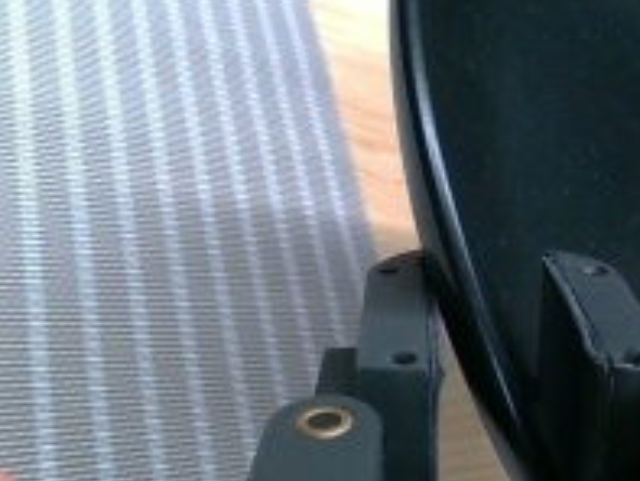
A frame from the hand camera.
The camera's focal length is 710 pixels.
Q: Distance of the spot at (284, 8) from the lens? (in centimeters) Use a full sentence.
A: The spot at (284, 8) is at a depth of 30.1 cm.
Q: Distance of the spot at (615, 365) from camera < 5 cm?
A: no
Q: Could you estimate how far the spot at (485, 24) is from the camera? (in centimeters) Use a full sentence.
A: The spot at (485, 24) has a depth from the camera of 16.7 cm.
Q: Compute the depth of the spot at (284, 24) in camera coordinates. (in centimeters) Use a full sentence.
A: Measured from the camera, the spot at (284, 24) is 29.6 cm away.
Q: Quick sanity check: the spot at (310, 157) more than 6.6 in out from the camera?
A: yes
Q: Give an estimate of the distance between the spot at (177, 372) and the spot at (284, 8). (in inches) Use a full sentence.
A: The distance of the spot at (177, 372) from the spot at (284, 8) is about 6.6 in.
